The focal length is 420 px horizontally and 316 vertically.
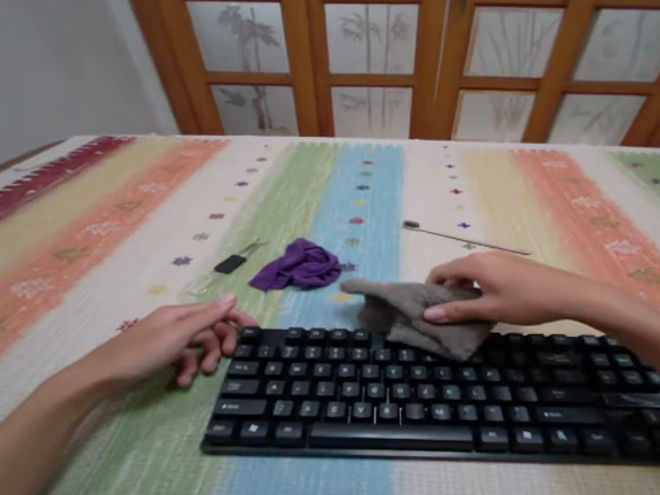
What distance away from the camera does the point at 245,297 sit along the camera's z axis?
0.451 metres

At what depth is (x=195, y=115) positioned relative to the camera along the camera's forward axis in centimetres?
226.2

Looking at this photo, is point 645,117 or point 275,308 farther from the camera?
point 645,117

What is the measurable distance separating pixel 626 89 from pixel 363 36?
4.141 feet

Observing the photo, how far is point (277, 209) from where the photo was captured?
23.96 inches

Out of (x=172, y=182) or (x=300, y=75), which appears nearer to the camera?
(x=172, y=182)

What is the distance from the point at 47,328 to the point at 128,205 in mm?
281

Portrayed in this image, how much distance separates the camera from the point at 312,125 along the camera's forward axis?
7.271 ft

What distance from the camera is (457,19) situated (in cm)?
175.8

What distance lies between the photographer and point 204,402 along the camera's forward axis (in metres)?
0.347

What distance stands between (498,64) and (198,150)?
1.705 meters

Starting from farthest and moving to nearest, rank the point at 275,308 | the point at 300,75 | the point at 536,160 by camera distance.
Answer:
the point at 300,75 → the point at 536,160 → the point at 275,308

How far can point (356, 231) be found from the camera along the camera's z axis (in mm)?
550

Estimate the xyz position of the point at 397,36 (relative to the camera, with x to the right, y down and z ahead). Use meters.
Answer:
(0.303, -1.240, 1.839)

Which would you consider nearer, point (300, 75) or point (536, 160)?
point (536, 160)

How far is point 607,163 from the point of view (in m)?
0.729

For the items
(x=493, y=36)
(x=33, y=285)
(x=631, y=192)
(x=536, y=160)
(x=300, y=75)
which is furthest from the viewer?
(x=300, y=75)

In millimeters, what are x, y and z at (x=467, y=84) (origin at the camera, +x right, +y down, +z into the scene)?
(681, -1061, 2001)

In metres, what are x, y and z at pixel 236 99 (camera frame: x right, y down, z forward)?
(-0.465, -0.995, 2.199)

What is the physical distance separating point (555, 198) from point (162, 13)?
2.075 metres

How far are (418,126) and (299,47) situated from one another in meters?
0.739

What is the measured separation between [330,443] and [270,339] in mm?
118

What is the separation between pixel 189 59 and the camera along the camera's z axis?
2.040 m
